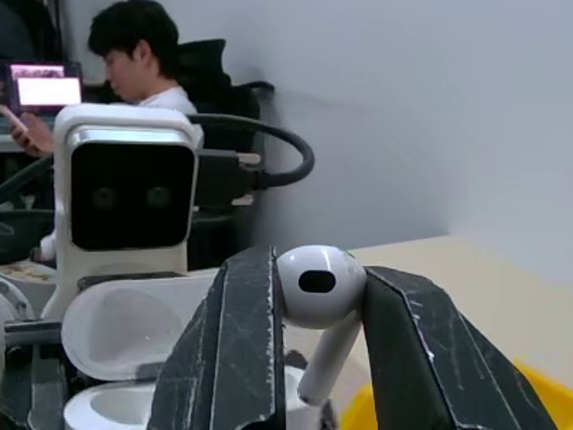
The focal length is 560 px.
Q1. What distance is the point at x=84, y=111 from the camera at in cm? Tell me briefly.
A1. Somewhere near 18 cm.

Q2. Which is further off, the point at x=330, y=289 or the point at x=215, y=351? Tell me briefly.
A2. That would be the point at x=330, y=289.

Q3. distance camera the earbuds
(Unit: cm) Tell me briefly. Not visible? Then just say n/a.
A3. The earbuds sit about 10 cm away.

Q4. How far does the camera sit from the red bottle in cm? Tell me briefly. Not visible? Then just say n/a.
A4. n/a

